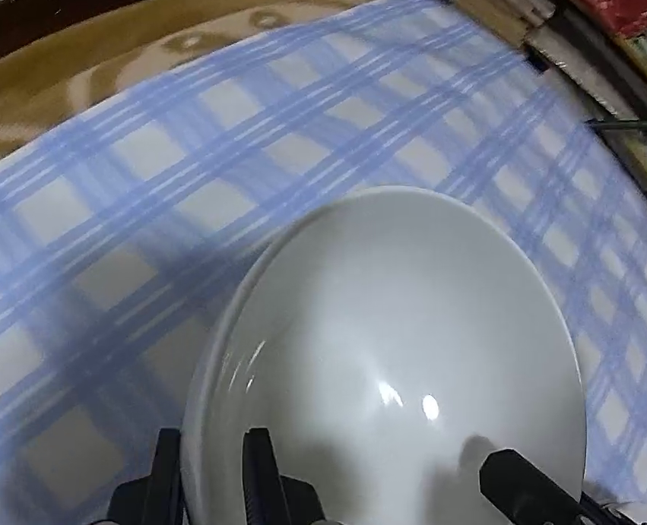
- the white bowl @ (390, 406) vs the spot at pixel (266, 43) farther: the spot at pixel (266, 43)
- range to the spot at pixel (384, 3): 38.4 centimetres
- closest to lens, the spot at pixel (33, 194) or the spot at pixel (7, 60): the spot at pixel (33, 194)
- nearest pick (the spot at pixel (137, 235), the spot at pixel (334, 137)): the spot at pixel (137, 235)
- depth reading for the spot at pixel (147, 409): 15.6 centimetres
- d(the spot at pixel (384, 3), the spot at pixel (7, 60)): 33.5 centimetres
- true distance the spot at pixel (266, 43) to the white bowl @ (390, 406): 24.0 centimetres
